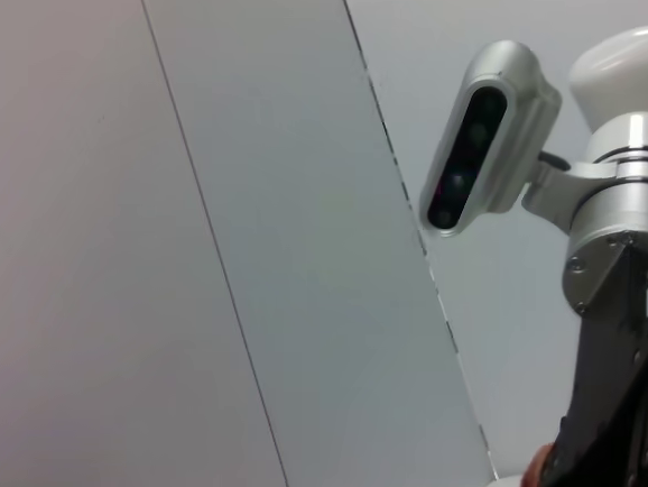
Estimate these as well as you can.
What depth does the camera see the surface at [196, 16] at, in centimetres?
About 63.1cm.
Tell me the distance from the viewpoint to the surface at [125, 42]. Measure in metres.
Roughly 0.545m.
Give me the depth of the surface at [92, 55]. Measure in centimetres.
About 51.4cm.
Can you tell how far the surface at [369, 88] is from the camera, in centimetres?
Maybe 89.2cm.
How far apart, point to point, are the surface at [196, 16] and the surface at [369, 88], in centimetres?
The distance is about 31.4cm.
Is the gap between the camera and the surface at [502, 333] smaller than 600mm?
no
